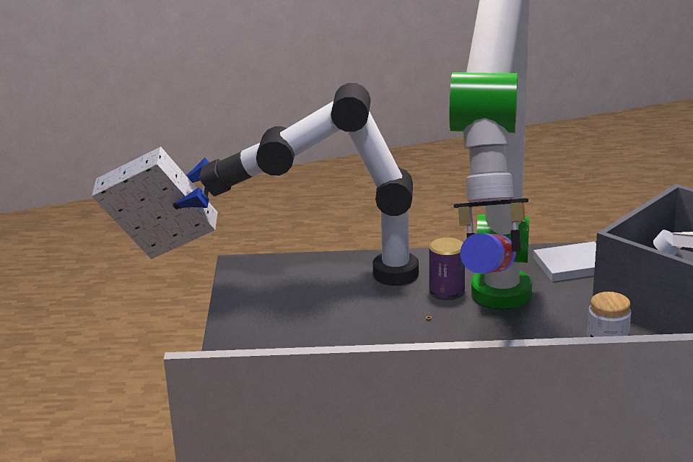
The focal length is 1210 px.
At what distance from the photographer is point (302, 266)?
2.644 meters

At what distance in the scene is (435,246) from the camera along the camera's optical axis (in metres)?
2.472

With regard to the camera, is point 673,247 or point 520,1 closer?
point 520,1

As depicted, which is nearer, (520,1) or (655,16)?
(520,1)

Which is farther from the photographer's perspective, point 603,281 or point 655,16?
point 655,16

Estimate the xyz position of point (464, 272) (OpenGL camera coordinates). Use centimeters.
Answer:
(24.4, -8.6, -249.4)

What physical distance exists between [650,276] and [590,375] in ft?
1.385

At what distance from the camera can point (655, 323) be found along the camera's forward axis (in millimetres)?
2350

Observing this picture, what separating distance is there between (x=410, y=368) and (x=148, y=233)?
2.779ft

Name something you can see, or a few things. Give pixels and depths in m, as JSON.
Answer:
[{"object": "can", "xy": [446, 268], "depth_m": 2.460}, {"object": "box", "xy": [567, 260], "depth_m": 2.583}]

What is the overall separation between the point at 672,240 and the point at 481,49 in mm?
725

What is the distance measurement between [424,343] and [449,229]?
244.8 centimetres

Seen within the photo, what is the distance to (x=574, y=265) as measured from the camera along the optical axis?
2.565 metres

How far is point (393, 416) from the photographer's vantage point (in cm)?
200.0

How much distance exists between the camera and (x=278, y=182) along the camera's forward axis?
480.3 centimetres

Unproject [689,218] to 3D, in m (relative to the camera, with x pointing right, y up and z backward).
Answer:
(0.724, 0.027, -2.554)

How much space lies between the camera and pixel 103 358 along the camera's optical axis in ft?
12.088

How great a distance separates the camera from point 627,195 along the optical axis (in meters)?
4.590
